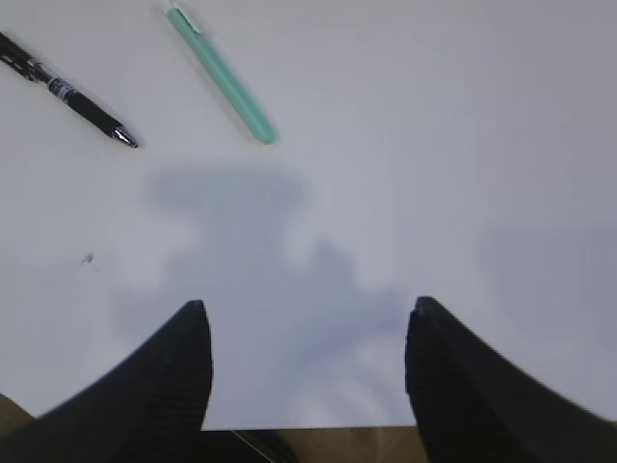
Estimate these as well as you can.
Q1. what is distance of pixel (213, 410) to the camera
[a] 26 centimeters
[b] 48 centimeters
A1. [a]

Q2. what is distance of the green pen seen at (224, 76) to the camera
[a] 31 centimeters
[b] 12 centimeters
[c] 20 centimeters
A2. [a]

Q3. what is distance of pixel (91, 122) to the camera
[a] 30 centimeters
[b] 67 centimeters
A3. [a]

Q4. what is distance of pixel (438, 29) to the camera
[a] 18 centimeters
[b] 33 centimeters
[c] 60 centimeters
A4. [b]

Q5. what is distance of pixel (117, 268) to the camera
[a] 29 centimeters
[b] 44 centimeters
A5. [a]

